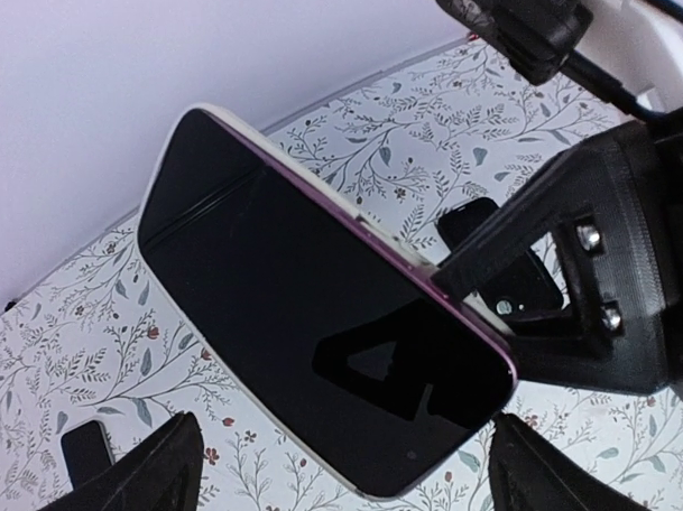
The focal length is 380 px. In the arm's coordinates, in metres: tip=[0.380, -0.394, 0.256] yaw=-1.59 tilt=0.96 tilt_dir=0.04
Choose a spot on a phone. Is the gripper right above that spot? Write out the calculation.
Phone: at (313, 306)
Going straight down, the gripper lands at: (349, 438)
Offset right in the picture ≈ -0.009 m
Offset up in the picture ≈ 0.038 m
Picture right, in the arm's axes = (cos(yaw), sin(yaw)) = (cos(-1.59), sin(-1.59)) = (-0.019, -1.000)
Picture up, in the arm's axes = (-sin(yaw), cos(yaw)) = (1.000, -0.019)
Move = offset right * picture right + offset up * picture up = -0.009 * (-0.019, -1.000) + 0.038 * (1.000, -0.019) = (0.038, 0.008) m
New position = tip + move = (0.380, -0.394) + (0.038, 0.008) = (0.418, -0.386) m
Length of the move = sqrt(0.038^2 + 0.008^2) = 0.039 m
Lined up (within 0.02 m)? 0.039 >= 0.02, so no
